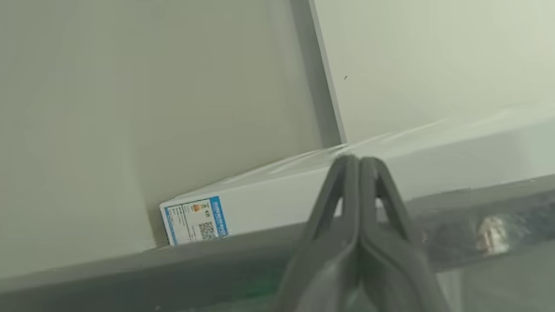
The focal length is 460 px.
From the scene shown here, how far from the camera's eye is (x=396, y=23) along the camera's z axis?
37.90 inches

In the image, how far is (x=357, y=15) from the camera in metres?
1.000

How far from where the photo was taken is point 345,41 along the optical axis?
1021 mm

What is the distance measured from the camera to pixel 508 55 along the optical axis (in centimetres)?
86.9
